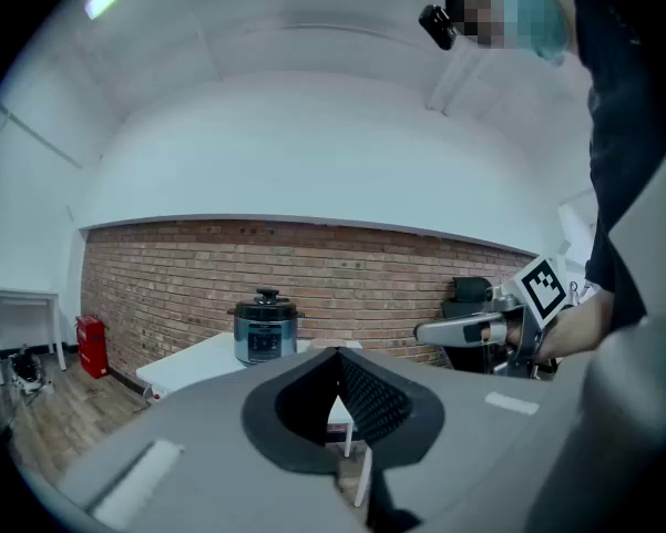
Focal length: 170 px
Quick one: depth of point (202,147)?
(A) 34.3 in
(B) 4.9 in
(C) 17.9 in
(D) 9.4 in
(A)
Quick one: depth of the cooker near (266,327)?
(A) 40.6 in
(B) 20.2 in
(B)
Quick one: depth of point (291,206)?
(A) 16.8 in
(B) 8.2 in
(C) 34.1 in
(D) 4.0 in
(C)
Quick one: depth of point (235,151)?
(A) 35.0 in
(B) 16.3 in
(A)
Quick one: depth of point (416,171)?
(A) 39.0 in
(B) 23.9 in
(A)
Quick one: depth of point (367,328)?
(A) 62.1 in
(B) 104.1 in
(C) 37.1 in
(C)
